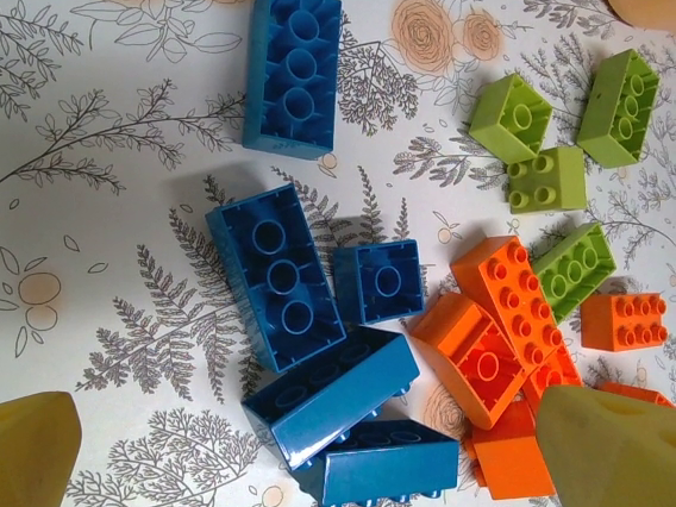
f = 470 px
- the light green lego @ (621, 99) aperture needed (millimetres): 37
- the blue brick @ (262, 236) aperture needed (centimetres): 3.4
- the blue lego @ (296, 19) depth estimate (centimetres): 18.3
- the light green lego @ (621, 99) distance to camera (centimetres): 27.5
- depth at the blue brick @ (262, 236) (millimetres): 177
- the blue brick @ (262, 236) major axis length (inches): 2.5
